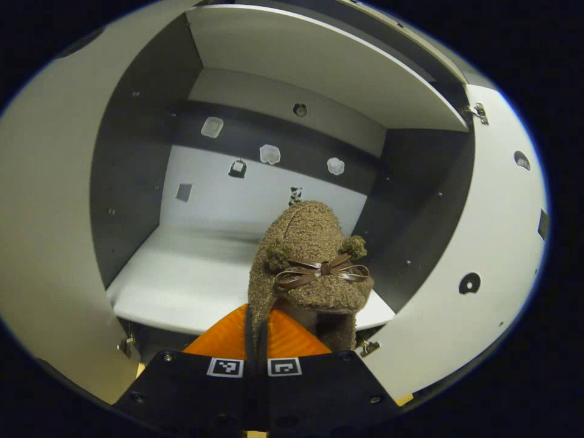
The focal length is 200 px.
For point (323, 82) versus point (157, 208), closer to the camera is point (323, 82).
The real-world distance between point (317, 157) and point (404, 317) is approximately 422 mm.
The z-distance from the camera to point (379, 293) is 376 mm.
The direct distance between point (323, 82) and point (379, 293) works out to 507 mm.
Of point (404, 317) and point (311, 151), the camera is closer to point (404, 317).
Point (413, 195) sits 359 mm from the camera.
The picture puts point (317, 157) at a depth of 420 mm.
A straight line from point (311, 151) to point (413, 195) would be 249 mm long.
